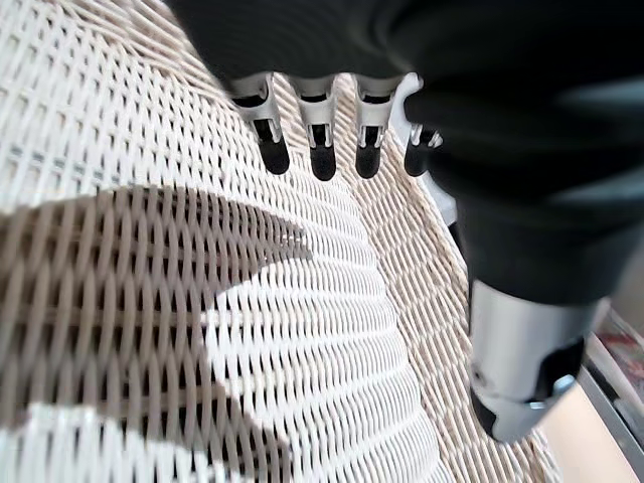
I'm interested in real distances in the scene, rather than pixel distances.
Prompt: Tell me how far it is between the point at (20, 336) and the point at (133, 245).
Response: 4.0 centimeters

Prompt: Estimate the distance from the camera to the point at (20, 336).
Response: 7.5 centimeters

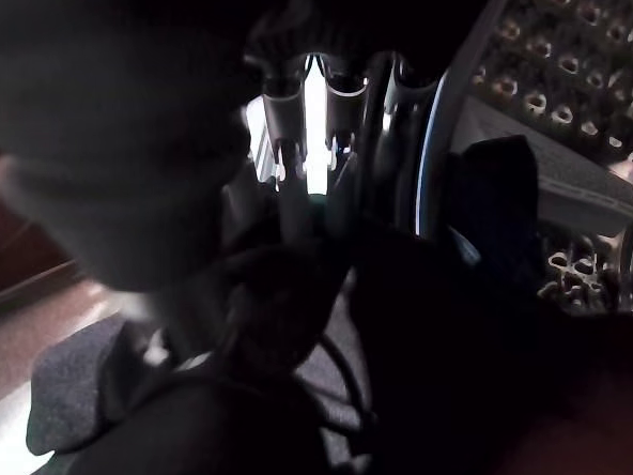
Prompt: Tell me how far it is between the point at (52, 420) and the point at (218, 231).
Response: 7.9 centimeters

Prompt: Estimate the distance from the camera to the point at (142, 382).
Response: 8.6 centimeters

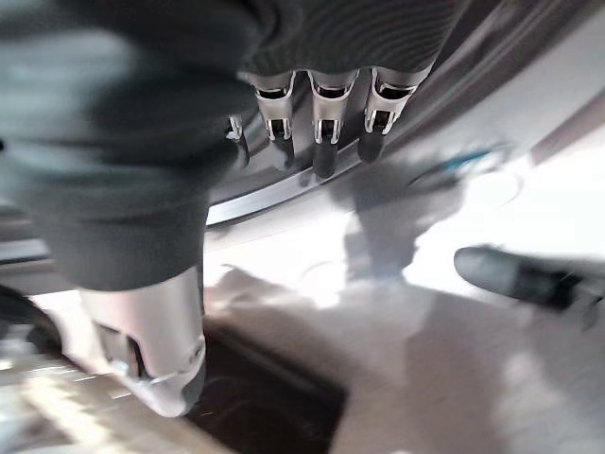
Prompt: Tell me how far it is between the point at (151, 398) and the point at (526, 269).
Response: 53.2 centimeters

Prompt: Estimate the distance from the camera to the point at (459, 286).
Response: 49.7 centimeters

